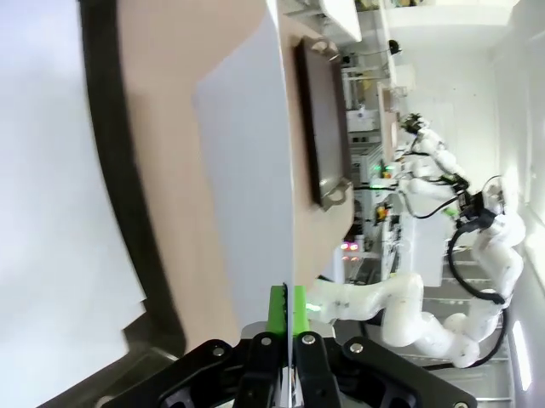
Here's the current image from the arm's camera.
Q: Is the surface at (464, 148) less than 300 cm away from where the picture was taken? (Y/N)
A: N
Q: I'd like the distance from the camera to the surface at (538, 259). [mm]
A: 2504 mm
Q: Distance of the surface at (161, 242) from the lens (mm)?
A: 298 mm
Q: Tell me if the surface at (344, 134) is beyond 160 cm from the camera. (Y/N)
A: N
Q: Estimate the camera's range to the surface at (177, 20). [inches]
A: 11.5 in
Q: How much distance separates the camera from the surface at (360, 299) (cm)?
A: 87.0 cm
